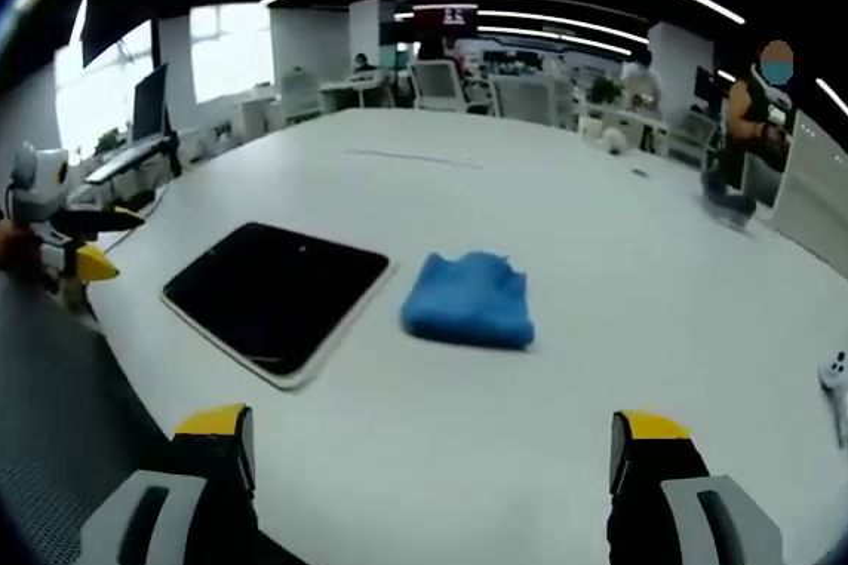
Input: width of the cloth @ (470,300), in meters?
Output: Just about 0.094 meters.
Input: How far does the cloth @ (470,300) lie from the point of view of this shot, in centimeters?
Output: It's roughly 23.2 centimeters from the lens.
